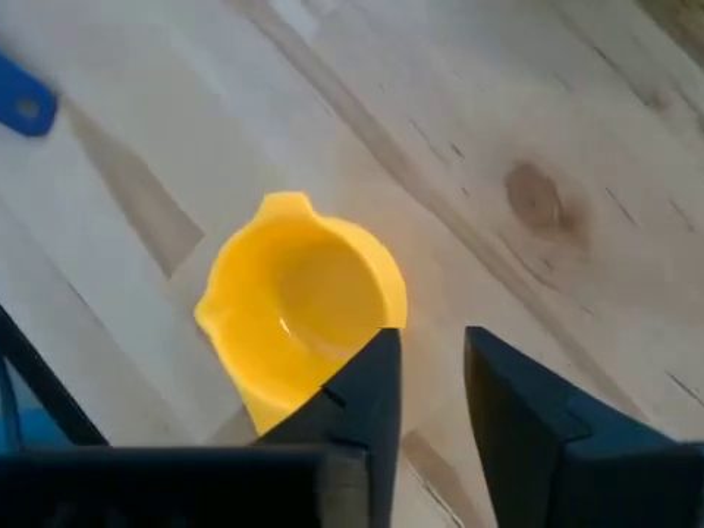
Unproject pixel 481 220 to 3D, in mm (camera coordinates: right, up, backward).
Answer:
(50, 17, -178)

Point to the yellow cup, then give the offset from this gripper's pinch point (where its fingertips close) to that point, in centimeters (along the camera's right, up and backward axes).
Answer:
(302, 314), offset (-4.0, -0.2, -9.5)

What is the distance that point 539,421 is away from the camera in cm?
6.2

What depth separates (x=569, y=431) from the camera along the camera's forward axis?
5.8cm

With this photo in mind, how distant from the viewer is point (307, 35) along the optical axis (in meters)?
0.194

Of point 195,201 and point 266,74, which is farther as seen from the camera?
point 195,201

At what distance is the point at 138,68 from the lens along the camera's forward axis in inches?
9.03

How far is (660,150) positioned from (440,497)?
0.163 m

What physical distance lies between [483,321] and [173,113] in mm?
168

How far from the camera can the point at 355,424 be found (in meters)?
0.063

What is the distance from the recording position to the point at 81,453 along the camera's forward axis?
0.120 feet

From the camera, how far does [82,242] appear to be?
0.260 m

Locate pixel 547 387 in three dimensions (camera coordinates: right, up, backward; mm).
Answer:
(30, -19, -71)

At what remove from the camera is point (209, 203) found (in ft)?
0.740

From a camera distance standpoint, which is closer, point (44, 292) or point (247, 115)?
point (247, 115)

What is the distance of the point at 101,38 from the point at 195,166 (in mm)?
79

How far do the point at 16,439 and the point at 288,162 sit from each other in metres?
0.244

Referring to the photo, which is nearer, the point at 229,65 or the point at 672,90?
the point at 672,90
